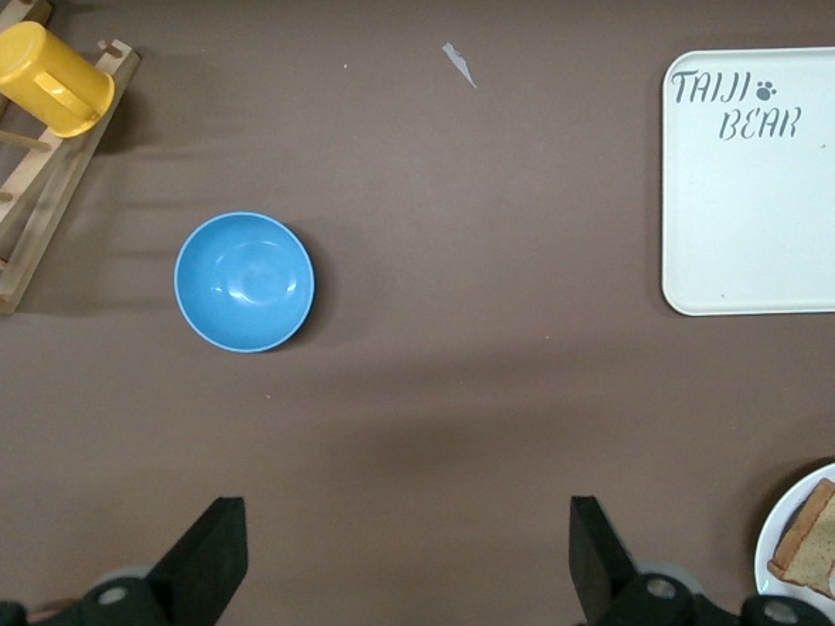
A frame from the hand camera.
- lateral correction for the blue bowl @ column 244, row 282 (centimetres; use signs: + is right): -19.6
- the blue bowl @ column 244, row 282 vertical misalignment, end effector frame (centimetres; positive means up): 4.6
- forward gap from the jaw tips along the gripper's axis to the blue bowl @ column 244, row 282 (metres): 0.401
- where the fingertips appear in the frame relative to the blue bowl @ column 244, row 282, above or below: below
